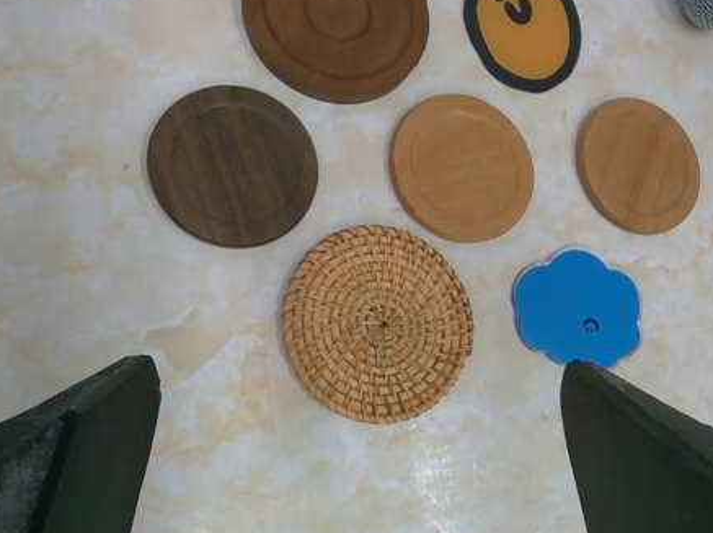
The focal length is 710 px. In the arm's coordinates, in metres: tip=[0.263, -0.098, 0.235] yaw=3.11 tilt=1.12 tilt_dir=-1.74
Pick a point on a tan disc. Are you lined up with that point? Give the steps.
Tan disc: at (638, 158)
Where the gripper would land if lowered straight down: (234, 424)
Offset right in the picture ≈ 0.248 m
Offset up in the picture ≈ 0.170 m
Picture right, in the arm's axes = (cos(yaw), sin(yaw)) = (cos(3.11), sin(3.11)) = (-1.000, 0.032)
Picture up, in the arm's axes = (-sin(yaw), cos(yaw)) = (-0.032, -1.000)
Move = offset right × picture right + offset up × picture up = 0.248 × (-1.000, 0.032) + 0.170 × (-0.032, -1.000) = (-0.253, -0.162) m
Goal = tip + move = (0.263, -0.098) + (-0.253, -0.162) = (0.010, -0.260) m
Distance to move = √((-0.253)² + (-0.162)²) = 0.300 m
Lined up (within 0.02 m)? 0.300 ≥ 0.02, so no
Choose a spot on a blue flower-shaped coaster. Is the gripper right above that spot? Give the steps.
Blue flower-shaped coaster: at (575, 297)
Where the gripper would land if lowered straight down: (234, 424)
Offset right in the picture ≈ 0.199 m
Offset up in the picture ≈ 0.077 m
Picture right, in the arm's axes = (cos(yaw), sin(yaw)) = (cos(3.11), sin(3.11)) = (-1.000, 0.032)
Picture up, in the arm's axes = (-sin(yaw), cos(yaw)) = (-0.032, -1.000)
Move = offset right × picture right + offset up × picture up = 0.199 × (-1.000, 0.032) + 0.077 × (-0.032, -1.000) = (-0.201, -0.071) m
Goal = tip + move = (0.263, -0.098) + (-0.201, -0.071) = (0.062, -0.169) m
Distance to move = √((-0.201)² + (-0.071)²) = 0.213 m
Lined up (within 0.02 m)? 0.213 ≥ 0.02, so no
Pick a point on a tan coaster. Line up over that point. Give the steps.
Tan coaster: at (379, 312)
Where the gripper would land if lowered straight down: (234, 424)
Offset right in the picture ≈ 0.074 m
Offset up in the picture ≈ 0.060 m
Picture right, in the arm's axes = (cos(yaw), sin(yaw)) = (cos(3.11), sin(3.11)) = (-1.000, 0.032)
Picture up, in the arm's axes = (-sin(yaw), cos(yaw)) = (-0.032, -1.000)
Move = offset right × picture right + offset up × picture up = 0.074 × (-1.000, 0.032) + 0.060 × (-0.032, -1.000) = (-0.076, -0.058) m
Goal = tip + move = (0.263, -0.098) + (-0.076, -0.058) = (0.187, -0.156) m
Distance to move = √((-0.076)² + (-0.058)²) = 0.096 m
Lined up to begin with (within 0.02 m)? 0.096 ≥ 0.02, so no
